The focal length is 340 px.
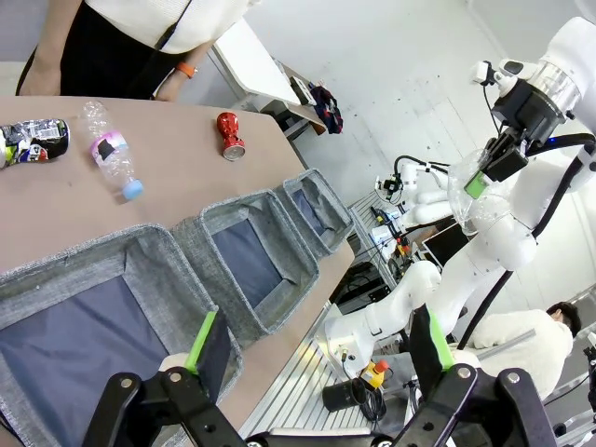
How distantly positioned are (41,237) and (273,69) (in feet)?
4.724

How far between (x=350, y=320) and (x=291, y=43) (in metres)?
2.899

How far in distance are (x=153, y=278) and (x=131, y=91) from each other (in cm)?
48.9

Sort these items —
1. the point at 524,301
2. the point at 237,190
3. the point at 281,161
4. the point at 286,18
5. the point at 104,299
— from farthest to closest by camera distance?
the point at 524,301 > the point at 286,18 > the point at 281,161 > the point at 237,190 > the point at 104,299

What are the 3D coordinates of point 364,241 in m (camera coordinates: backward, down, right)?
(-1.937, 0.077, 0.365)

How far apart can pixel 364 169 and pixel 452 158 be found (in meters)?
0.959

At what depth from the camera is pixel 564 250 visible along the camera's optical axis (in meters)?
2.927

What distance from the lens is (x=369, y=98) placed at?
340.9 centimetres

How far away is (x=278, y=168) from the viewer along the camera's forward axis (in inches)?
39.94

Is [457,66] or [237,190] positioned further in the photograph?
[457,66]

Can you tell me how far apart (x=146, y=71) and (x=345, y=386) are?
3.102 feet

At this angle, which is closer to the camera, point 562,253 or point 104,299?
point 104,299

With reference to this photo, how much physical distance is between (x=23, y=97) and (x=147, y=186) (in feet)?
0.875

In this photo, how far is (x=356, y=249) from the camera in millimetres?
2029

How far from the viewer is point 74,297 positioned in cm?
33.0

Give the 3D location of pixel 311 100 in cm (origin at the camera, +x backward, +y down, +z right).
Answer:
(-235.8, -93.8, 7.3)

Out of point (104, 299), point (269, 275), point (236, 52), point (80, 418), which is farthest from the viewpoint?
point (236, 52)

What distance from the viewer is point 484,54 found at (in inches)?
113.33

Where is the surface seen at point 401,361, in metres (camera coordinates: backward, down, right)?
(-1.140, 0.489, 0.368)

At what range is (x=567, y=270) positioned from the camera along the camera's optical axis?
2953 millimetres

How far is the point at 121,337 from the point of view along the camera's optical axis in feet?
1.182

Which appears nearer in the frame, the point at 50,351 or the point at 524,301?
the point at 50,351

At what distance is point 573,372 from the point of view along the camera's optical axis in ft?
7.355
